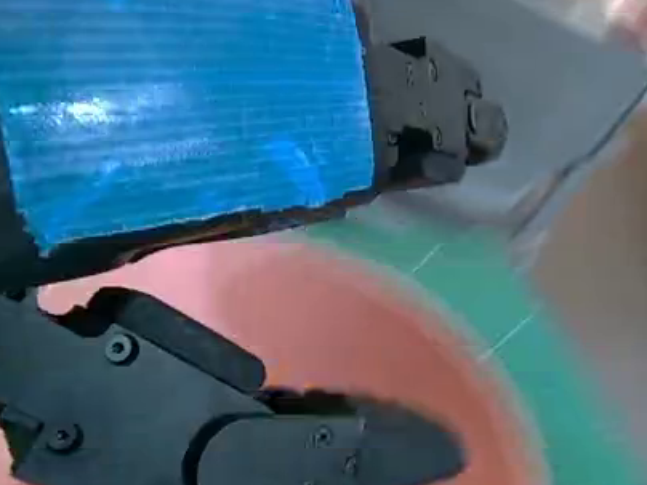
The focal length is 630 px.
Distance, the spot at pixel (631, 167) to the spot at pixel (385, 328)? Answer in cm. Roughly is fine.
About 251 centimetres, straight-line.
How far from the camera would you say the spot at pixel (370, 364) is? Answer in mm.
The depth is 290 millimetres.
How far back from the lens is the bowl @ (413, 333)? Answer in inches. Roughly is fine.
The bowl @ (413, 333) sits about 11 inches away.
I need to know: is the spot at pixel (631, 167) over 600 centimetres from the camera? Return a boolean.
false
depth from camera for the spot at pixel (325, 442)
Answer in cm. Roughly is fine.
Approximately 11 centimetres.
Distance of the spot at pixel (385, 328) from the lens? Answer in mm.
284 millimetres or so.
